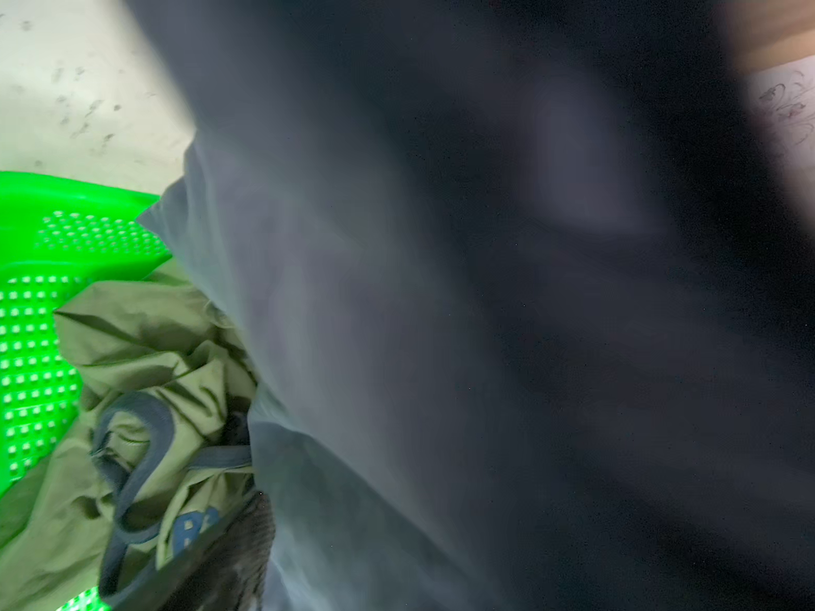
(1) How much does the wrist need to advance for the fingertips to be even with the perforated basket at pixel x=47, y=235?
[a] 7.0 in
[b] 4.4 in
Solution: a
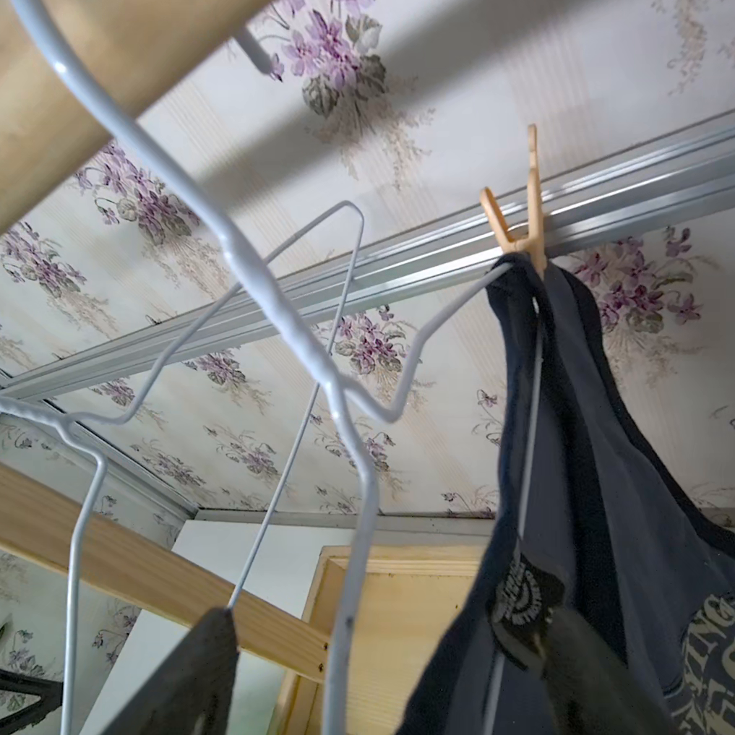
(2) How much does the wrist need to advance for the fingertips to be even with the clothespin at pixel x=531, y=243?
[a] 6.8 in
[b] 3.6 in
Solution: a
